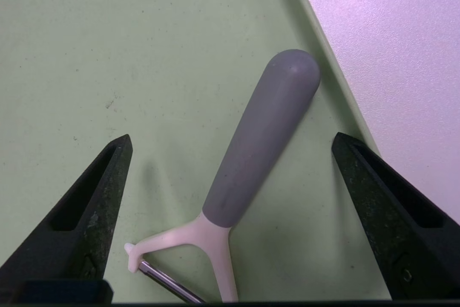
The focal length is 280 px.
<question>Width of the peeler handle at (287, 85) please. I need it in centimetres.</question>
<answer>I'd estimate 2.3 centimetres.</answer>
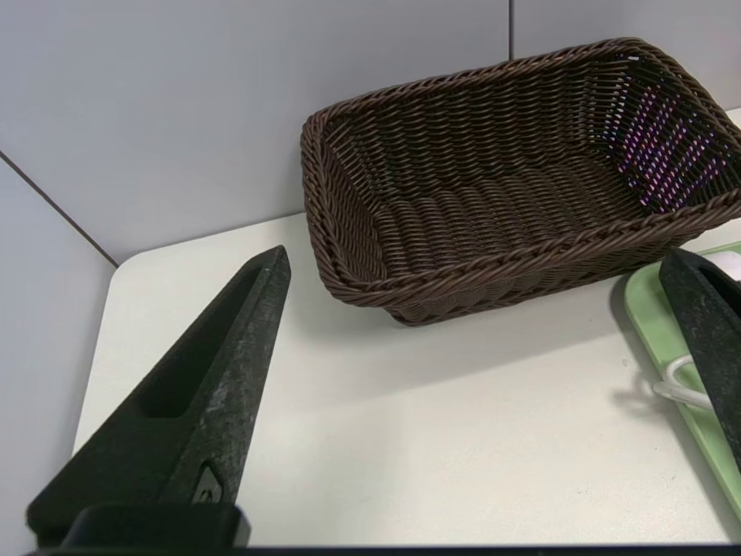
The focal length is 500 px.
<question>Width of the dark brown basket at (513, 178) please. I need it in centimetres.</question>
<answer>I'd estimate 19.1 centimetres.</answer>
